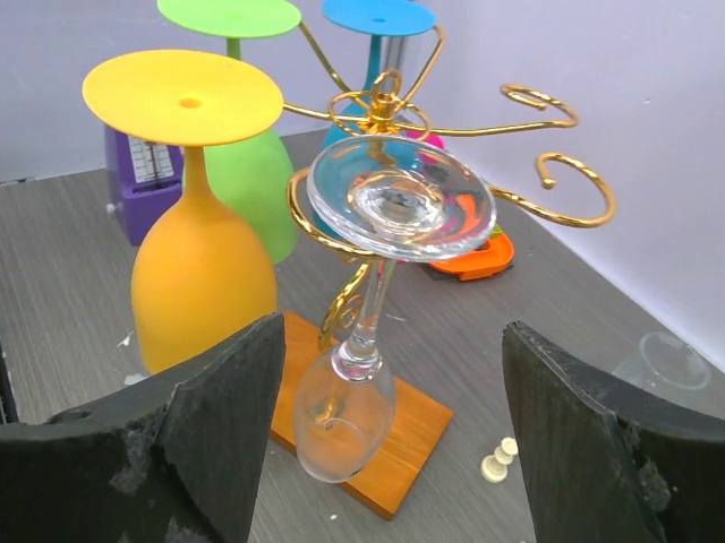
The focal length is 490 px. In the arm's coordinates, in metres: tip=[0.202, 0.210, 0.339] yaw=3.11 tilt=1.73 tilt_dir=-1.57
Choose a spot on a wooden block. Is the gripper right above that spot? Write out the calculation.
Wooden block: at (381, 483)
Where the gripper would land: below the image
Offset right in the image ~ 0.043 m
Offset up in the image ~ 0.098 m
Image right, in the arm's axes = (cos(yaw), sin(yaw)) = (cos(3.11), sin(3.11)) = (-1.000, 0.032)
Image up, in the arm's axes = (-sin(yaw), cos(yaw)) = (-0.032, -1.000)
Move = offset right * image right + offset up * image up = 0.043 * (-1.000, 0.032) + 0.098 * (-0.032, -1.000) = (-0.046, -0.097) m
Target = tip + move = (0.202, 0.210) + (-0.046, -0.097) = (0.156, 0.113) m
Distance to move = sqrt((-0.046)**2 + (-0.097)**2) = 0.107 m
Lined up (within 0.02 m)? 0.107 >= 0.02, so no
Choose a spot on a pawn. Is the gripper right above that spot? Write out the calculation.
Pawn: at (494, 464)
Where the gripper would land: below the image
Offset right in the image ~ 0.152 m
Offset up in the image ~ 0.130 m
Image right, in the arm's axes = (cos(yaw), sin(yaw)) = (cos(3.11), sin(3.11)) = (-1.000, 0.032)
Image up, in the arm's axes = (-sin(yaw), cos(yaw)) = (-0.032, -1.000)
Move = offset right * image right + offset up * image up = 0.152 * (-1.000, 0.032) + 0.130 * (-0.032, -1.000) = (-0.156, -0.125) m
Target = tip + move = (0.202, 0.210) + (-0.156, -0.125) = (0.046, 0.085) m
Distance to move = sqrt((-0.156)**2 + (-0.125)**2) = 0.200 m
Lined up (within 0.02 m)? 0.200 >= 0.02, so no
